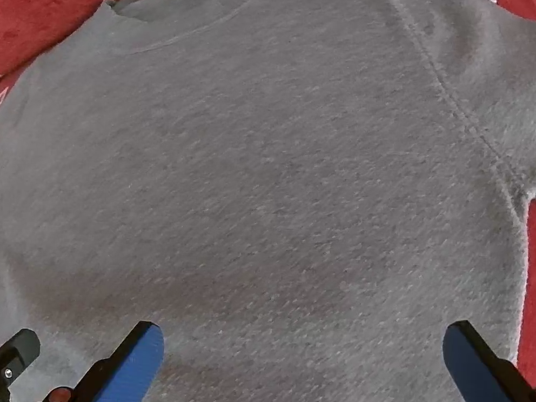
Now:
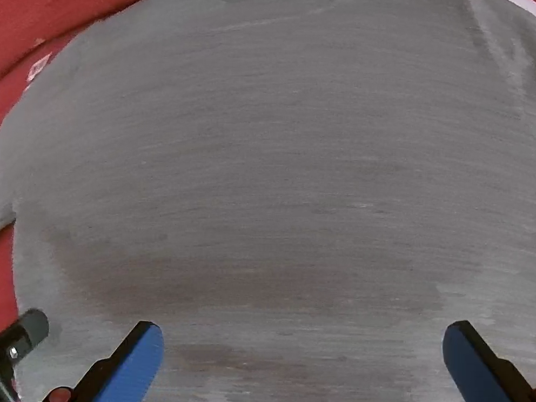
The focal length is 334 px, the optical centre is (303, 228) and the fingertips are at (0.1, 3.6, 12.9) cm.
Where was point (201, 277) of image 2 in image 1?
[124, 289]
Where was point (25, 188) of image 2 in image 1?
out of view
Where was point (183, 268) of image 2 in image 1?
[110, 281]
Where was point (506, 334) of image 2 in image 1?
[429, 334]
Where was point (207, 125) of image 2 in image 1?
[139, 142]
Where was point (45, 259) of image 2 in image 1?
[7, 280]
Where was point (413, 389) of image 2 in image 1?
[327, 393]
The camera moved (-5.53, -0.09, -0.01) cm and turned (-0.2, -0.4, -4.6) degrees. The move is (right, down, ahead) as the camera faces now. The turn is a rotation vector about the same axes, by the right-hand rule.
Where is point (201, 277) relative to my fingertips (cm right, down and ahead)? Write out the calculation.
Same point in image 1: (124, 289)
Lens distortion: too large to triangulate
Depth: about 18.6 cm
Right of the camera: about -5.9 cm
Down from the camera: about 2.9 cm
Offset = (right, down, depth) - fingertips = (-5.9, 2.9, 18.6) - (0.1, 3.6, 12.9) = (-6.0, -0.7, 5.7) cm
Between the fingers? no
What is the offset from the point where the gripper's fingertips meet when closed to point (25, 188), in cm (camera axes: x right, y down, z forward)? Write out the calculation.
Same point in image 1: out of view, so can't triangulate
Depth: about 20.5 cm
Right of the camera: about -23.3 cm
Down from the camera: about -3.4 cm
Offset = (right, down, depth) - fingertips = (-23.3, -3.4, 20.5) - (0.1, 3.6, 12.9) = (-23.4, -7.0, 7.6) cm
Between the fingers? no
